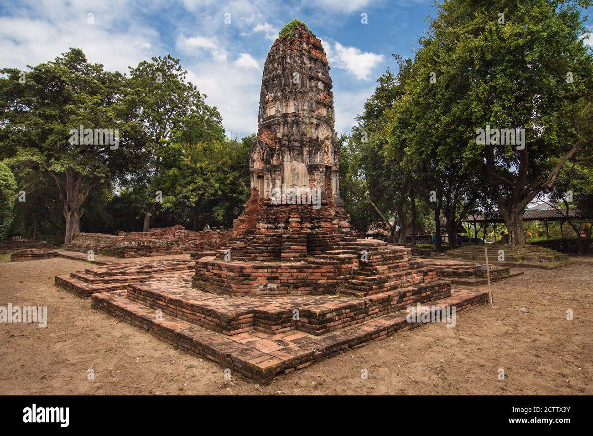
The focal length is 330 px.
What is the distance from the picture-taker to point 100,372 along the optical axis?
4.07 meters

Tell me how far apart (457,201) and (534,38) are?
11.6 meters

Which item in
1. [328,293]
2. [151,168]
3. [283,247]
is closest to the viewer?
[328,293]

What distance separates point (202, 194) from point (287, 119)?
16741mm

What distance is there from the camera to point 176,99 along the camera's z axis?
26766 mm

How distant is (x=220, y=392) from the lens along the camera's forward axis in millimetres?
3502

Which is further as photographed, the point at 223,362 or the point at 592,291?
the point at 592,291

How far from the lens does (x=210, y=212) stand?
89.1 feet

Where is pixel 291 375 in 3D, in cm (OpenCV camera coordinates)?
(-6, 181, 380)

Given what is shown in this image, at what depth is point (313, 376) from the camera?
380 cm

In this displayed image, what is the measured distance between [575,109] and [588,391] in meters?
14.9

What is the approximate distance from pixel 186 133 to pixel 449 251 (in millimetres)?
21270

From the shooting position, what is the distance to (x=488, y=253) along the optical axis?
15.9 m

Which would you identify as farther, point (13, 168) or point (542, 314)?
point (13, 168)

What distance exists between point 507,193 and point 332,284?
17.1 meters

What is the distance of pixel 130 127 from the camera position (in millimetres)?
22484

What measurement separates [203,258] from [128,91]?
20.0 meters

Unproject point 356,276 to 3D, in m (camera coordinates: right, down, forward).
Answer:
(1.19, 1.15, 6.54)

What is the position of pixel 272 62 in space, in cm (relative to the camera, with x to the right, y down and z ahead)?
(-77, -502, 1066)

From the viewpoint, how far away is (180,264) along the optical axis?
39.8 feet

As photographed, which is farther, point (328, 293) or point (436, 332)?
point (328, 293)

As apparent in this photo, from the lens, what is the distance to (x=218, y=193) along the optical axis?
2420 cm

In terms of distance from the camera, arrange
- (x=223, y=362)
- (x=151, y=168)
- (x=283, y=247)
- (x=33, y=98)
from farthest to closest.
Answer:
(x=151, y=168), (x=33, y=98), (x=283, y=247), (x=223, y=362)
